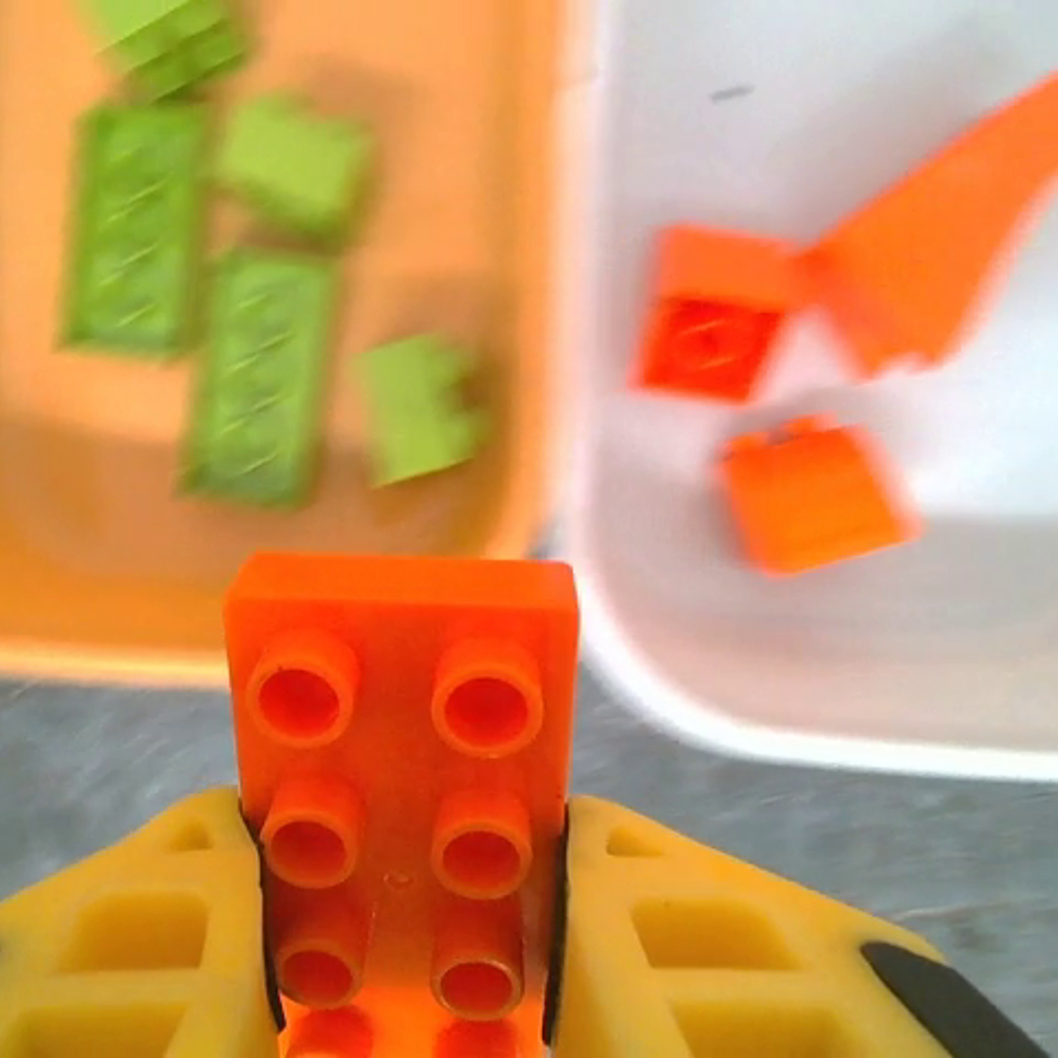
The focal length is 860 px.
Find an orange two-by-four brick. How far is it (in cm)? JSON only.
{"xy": [402, 684], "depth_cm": 7.8}
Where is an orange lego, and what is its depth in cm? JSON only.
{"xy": [814, 505], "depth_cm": 20.3}
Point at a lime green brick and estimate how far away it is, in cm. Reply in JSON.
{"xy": [254, 419], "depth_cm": 22.3}
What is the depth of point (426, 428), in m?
0.202
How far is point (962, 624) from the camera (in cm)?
22.2
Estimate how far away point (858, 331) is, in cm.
21.0
